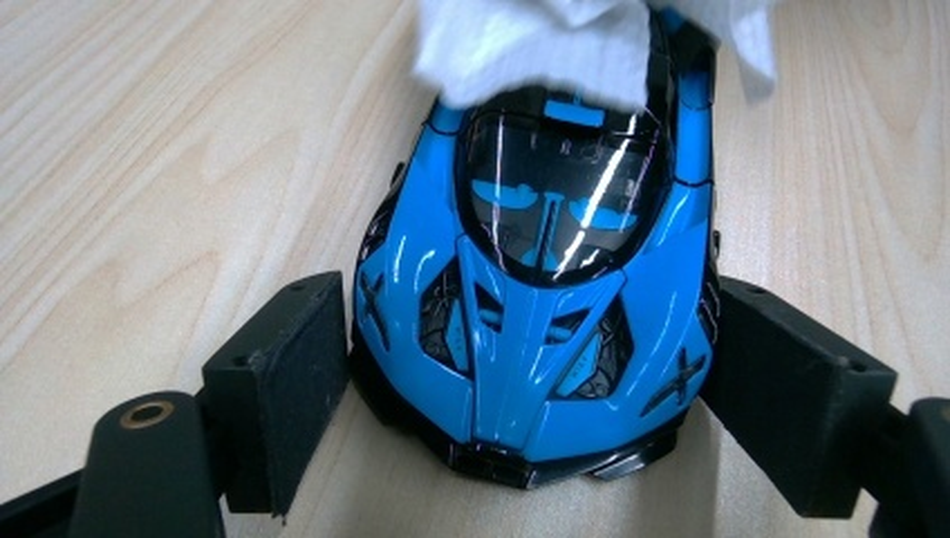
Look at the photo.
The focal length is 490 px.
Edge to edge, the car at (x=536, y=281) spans 62mm.
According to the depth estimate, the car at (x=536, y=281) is 80mm from the camera.
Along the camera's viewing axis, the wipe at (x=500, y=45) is 89mm out.
